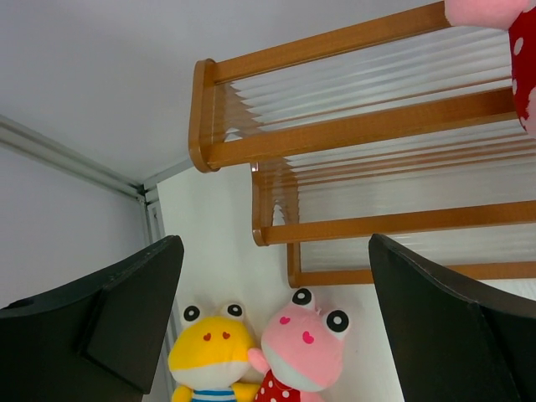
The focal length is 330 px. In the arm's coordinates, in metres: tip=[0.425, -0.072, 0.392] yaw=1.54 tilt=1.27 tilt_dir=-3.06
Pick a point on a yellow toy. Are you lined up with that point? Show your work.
Yellow toy: at (213, 343)
Spot straight below the gripper: (362, 304)
Offset right in the image ≈ -0.194 m
Offset up in the image ≈ -0.053 m
Image right, in the arm's axes = (cos(yaw), sin(yaw)) = (cos(1.54), sin(1.54)) = (0.031, 1.000)
Image up, in the arm's axes = (-sin(yaw), cos(yaw)) = (-1.000, 0.031)
Move = offset right × image right + offset up × image up = -0.194 × (0.031, 1.000) + (-0.053) × (-1.000, 0.031) = (0.047, -0.196) m
Target = tip + move = (0.425, -0.072) + (0.047, -0.196) = (0.472, -0.268) m
Distance to move = √(0.047² + (-0.196)²) = 0.202 m
Lined up (within 0.02 m)? 0.202 ≥ 0.02, so no
